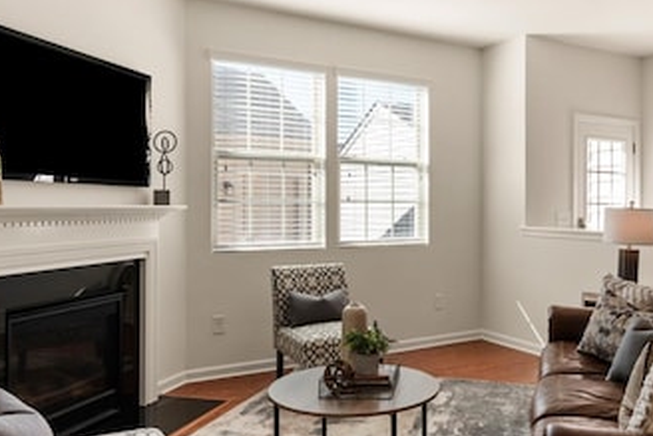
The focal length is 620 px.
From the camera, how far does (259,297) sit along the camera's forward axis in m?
4.86

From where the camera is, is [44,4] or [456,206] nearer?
[44,4]

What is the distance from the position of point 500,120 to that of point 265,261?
7.98 ft

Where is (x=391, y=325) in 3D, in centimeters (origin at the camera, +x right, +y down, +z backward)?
(58, 92, -532)

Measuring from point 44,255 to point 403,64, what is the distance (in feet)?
10.6

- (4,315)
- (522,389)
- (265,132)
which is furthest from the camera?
(265,132)

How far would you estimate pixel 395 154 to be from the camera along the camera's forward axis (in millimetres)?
5385

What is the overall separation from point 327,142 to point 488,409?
8.02ft

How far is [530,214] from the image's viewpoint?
5.20m

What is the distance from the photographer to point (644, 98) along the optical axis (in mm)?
5787

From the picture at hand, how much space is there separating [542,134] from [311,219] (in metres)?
2.14

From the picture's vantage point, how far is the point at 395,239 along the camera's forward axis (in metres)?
5.41

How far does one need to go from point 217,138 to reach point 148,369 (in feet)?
5.53

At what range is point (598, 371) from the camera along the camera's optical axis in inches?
112

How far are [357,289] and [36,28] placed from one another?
9.57 ft

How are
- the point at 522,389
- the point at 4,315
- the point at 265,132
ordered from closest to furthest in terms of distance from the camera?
the point at 4,315 < the point at 522,389 < the point at 265,132

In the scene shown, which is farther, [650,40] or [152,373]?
[650,40]

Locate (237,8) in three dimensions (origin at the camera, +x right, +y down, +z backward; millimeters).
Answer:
(-620, -1536, -4728)

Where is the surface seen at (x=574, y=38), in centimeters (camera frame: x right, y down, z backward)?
(219, -158, -521)

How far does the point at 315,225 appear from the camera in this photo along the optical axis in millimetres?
5093

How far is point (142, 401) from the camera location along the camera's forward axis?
158 inches

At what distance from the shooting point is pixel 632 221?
3627 millimetres

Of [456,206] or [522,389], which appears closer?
[522,389]
